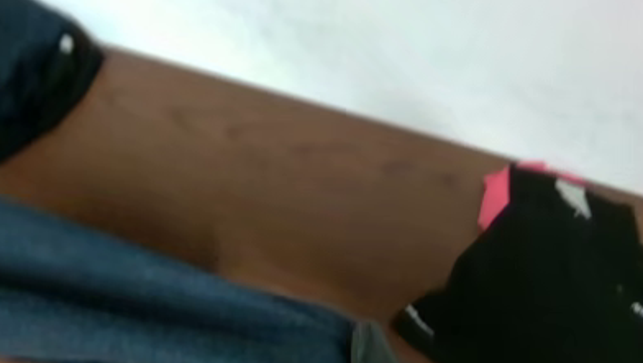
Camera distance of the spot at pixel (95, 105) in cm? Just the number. 82.3
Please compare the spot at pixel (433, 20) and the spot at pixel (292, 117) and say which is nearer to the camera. spot at pixel (433, 20)
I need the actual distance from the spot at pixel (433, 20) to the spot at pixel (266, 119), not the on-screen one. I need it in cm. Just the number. 30.0
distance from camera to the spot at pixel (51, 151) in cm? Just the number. 76.3
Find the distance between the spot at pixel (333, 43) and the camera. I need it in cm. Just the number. 77.3
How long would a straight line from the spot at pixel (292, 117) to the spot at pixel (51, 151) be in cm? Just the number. 35.3
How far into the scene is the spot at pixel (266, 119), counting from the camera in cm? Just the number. 84.5
